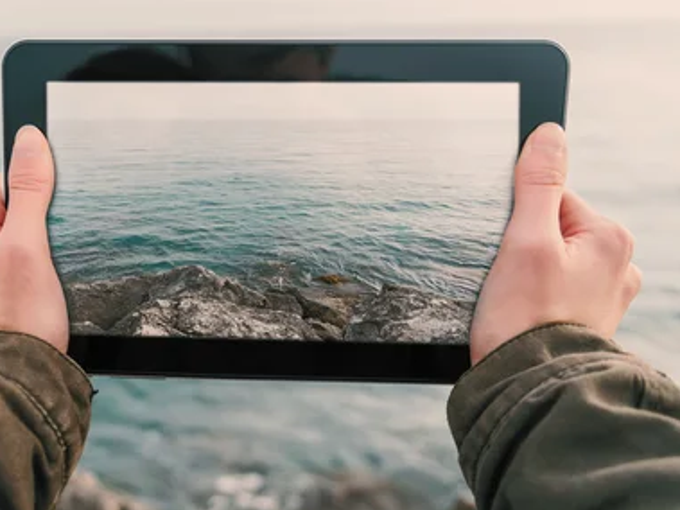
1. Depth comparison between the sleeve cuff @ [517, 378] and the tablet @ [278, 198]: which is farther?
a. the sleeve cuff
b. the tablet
b.
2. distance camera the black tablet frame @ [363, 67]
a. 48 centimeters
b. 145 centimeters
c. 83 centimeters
a.
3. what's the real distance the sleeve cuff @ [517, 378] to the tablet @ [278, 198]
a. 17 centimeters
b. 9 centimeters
a.
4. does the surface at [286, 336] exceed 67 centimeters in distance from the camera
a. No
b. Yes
a.
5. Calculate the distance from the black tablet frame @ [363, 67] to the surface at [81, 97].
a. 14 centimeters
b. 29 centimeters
a.
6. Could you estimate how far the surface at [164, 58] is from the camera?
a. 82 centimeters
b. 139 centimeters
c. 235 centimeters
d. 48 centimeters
d.
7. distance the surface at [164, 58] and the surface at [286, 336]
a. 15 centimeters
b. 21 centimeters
a.
